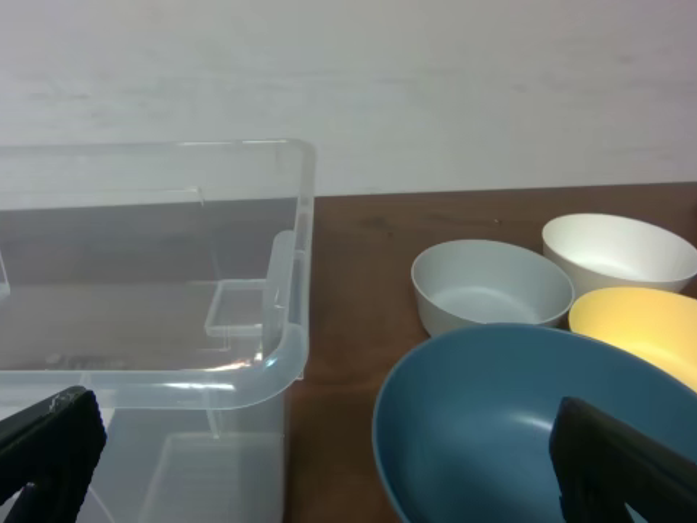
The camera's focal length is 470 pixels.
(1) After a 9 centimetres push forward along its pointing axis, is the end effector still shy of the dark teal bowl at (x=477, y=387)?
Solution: Yes.
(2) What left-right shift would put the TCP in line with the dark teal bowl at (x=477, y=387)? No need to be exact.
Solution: Right by 10 centimetres.
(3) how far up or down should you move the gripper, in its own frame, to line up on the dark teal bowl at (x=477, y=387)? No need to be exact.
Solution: Down by 12 centimetres.
